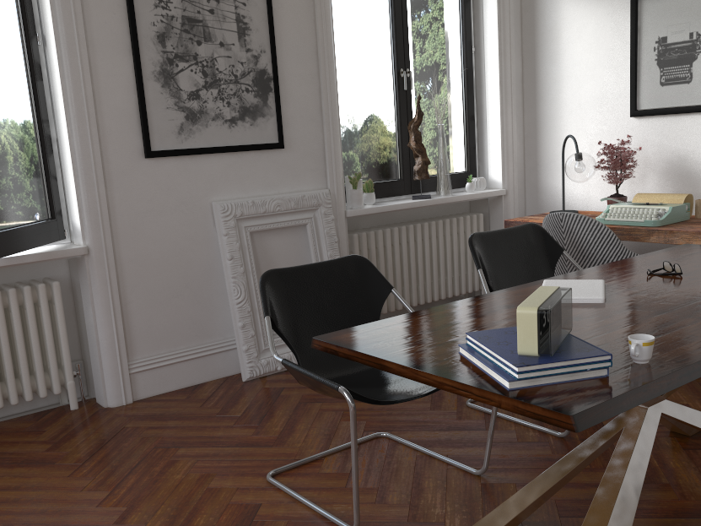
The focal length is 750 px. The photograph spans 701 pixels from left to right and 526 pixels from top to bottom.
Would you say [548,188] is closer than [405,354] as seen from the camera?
No

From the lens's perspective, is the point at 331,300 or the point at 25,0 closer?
the point at 331,300

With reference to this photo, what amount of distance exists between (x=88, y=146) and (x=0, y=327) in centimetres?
104

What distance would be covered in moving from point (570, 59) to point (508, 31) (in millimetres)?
528

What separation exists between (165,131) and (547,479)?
2.77 m

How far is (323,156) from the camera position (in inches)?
190

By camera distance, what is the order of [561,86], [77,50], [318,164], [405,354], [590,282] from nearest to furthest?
1. [405,354]
2. [590,282]
3. [77,50]
4. [318,164]
5. [561,86]

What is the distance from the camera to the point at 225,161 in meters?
4.42

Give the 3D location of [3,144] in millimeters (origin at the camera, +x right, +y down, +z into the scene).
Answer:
(-1671, -568, 3638)

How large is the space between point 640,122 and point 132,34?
3.34m

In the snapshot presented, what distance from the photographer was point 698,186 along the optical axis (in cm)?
487

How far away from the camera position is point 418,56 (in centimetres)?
560

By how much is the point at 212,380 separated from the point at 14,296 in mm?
1208

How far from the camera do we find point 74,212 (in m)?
3.99

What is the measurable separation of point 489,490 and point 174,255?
7.52ft

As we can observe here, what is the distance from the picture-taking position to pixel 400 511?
2.74 m

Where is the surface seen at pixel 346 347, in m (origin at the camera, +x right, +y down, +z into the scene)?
(-0.01, 0.25, 2.24)

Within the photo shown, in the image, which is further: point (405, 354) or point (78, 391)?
point (78, 391)

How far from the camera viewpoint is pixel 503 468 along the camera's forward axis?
304 centimetres

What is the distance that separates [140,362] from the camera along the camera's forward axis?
420 cm

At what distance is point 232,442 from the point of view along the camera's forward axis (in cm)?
350

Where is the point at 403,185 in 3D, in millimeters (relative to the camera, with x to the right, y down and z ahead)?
(396, -577, 5593)

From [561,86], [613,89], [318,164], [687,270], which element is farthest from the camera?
[561,86]
